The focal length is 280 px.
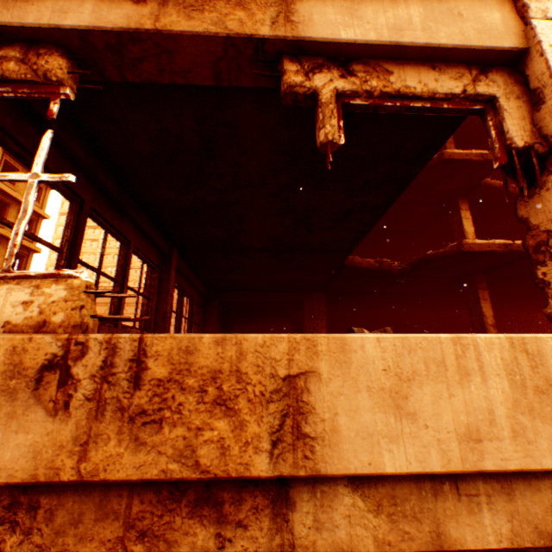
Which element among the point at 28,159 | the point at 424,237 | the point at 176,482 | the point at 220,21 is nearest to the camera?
the point at 176,482

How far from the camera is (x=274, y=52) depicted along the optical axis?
2.30 metres

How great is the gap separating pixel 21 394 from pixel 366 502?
1.84 m

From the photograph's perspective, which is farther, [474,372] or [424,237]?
[424,237]

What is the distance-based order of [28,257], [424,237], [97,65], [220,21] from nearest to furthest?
1. [220,21]
2. [97,65]
3. [424,237]
4. [28,257]

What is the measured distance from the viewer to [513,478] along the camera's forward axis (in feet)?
4.91

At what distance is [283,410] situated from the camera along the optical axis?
1424 millimetres

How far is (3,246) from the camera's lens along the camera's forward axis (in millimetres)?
19875

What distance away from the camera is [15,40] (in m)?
2.21

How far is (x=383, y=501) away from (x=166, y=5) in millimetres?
3747

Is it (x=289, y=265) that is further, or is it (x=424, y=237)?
(x=424, y=237)

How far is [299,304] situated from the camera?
47.3ft

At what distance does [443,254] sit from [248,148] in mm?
6771

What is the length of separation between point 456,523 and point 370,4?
3.72m

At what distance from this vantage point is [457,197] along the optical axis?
33.9 ft

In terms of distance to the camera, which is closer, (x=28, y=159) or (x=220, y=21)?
(x=220, y=21)

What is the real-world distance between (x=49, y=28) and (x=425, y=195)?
36.0 ft

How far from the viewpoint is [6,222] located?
8.80 feet

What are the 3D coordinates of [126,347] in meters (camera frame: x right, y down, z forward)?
(-0.80, 0.38, 1.47)

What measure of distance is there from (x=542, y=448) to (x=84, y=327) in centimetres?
259

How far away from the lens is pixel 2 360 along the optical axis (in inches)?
56.1

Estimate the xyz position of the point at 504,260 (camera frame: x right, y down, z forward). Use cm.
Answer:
(684, -45, 828)

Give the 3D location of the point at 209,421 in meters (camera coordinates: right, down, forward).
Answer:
(-0.34, 0.73, 1.39)
